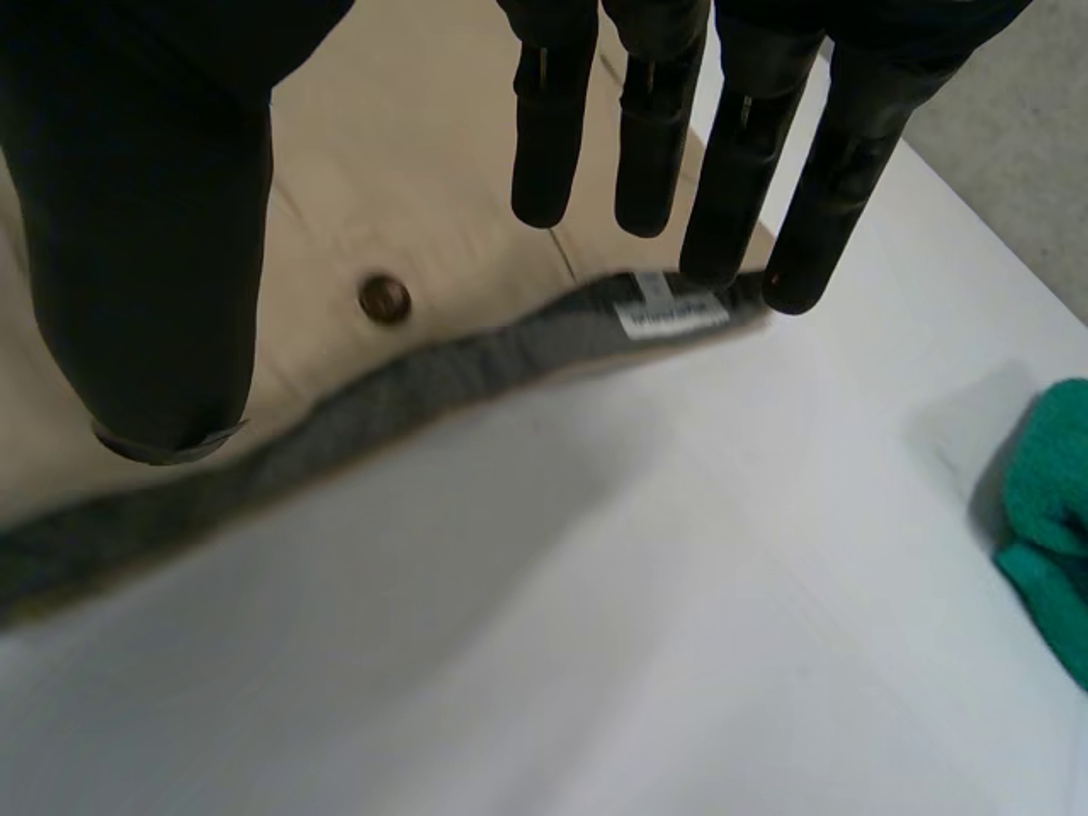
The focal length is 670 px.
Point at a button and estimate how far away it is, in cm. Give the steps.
Pixel: (383, 300)
Edge pixels: (363, 278), (405, 320)
Size in the image = sqrt((405 - 363)^2 + (320 - 278)^2) = 59 px
Physical size ≈ 2.2 cm
Depth = focal length * physical size / size in the image = 670 * 2.2 / 59 = 25.0 cm
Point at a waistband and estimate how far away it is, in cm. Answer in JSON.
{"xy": [510, 347], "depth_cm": 25.6}
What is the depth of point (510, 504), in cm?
22.2
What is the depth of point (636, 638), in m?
0.218
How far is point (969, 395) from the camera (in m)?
0.418
